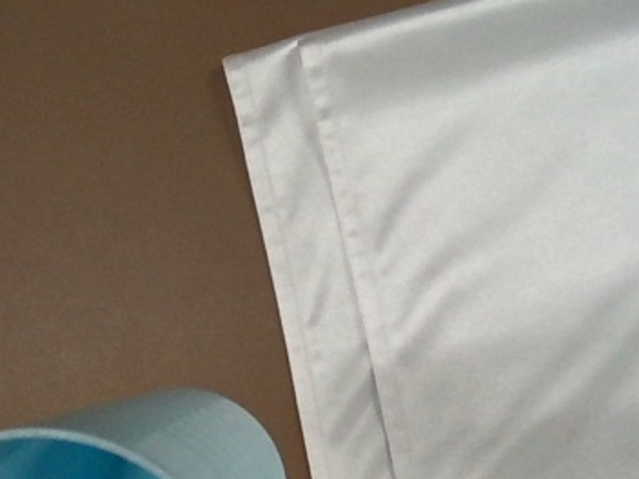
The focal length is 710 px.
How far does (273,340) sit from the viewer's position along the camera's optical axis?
37.1 cm

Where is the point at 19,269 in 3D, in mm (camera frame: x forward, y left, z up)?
(382, 164, -17)

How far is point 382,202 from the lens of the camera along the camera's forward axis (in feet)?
1.23

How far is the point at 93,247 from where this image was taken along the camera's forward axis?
38.1 centimetres

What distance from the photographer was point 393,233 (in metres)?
0.37

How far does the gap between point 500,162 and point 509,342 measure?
95mm

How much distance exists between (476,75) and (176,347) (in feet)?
0.70

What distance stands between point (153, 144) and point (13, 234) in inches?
3.60

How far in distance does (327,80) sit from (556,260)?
153 mm

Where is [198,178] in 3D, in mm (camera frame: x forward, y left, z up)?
(384, 65, 32)

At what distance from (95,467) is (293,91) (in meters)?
0.24

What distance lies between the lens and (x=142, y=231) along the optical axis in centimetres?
38.1

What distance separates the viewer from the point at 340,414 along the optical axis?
14.28 inches

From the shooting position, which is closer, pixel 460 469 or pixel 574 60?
pixel 460 469

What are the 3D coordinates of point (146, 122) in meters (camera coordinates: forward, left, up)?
(0.389, 0.095, 0.063)

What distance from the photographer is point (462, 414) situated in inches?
14.13

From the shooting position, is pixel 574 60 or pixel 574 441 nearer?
pixel 574 441

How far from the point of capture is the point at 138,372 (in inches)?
14.62

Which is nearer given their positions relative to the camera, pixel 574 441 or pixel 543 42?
pixel 574 441

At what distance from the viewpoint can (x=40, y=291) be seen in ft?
1.25

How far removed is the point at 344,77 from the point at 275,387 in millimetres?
168
